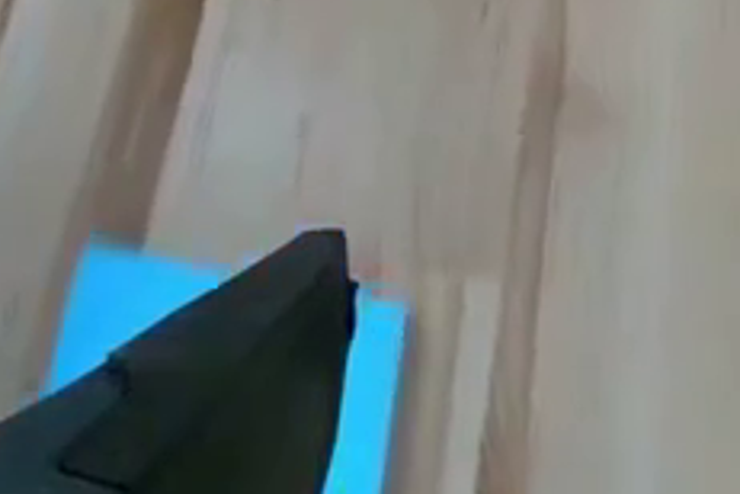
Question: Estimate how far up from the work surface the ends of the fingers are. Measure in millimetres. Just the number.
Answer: 157

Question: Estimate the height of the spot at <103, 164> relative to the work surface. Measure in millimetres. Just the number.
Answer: 0

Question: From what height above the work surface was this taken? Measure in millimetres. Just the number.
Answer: 258

